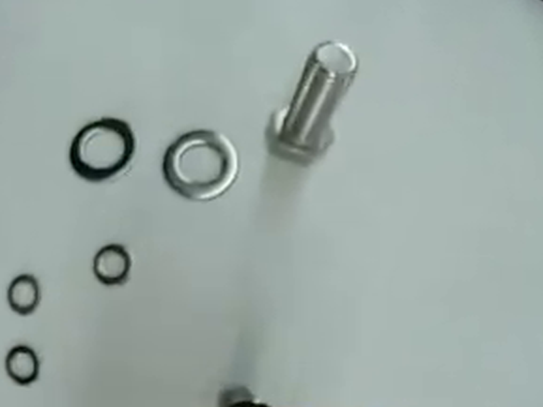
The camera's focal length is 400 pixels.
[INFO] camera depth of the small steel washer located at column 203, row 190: 185 mm
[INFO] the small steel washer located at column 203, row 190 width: 35 mm
